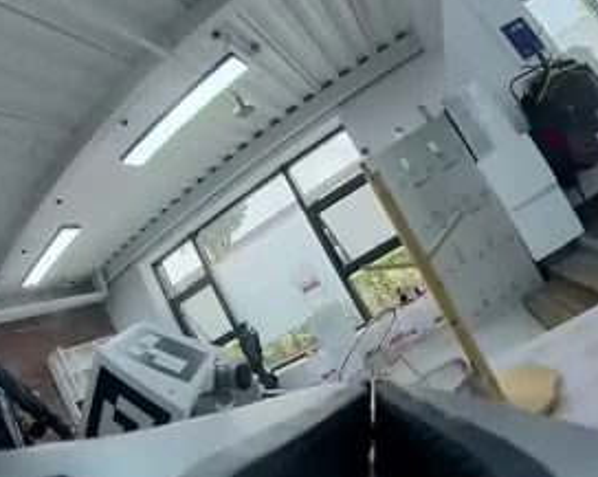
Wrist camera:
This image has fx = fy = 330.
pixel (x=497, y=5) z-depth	2707 mm
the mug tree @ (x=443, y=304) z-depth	367 mm
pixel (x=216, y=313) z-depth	4561 mm
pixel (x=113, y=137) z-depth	2676 mm
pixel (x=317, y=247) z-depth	3985 mm
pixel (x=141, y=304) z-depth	4671 mm
